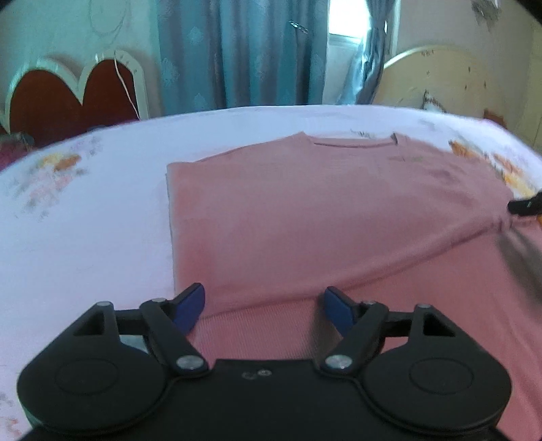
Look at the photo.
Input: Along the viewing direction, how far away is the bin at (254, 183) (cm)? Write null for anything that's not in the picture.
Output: null
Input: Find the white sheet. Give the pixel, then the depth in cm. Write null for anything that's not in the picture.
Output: (85, 221), 20.5 cm
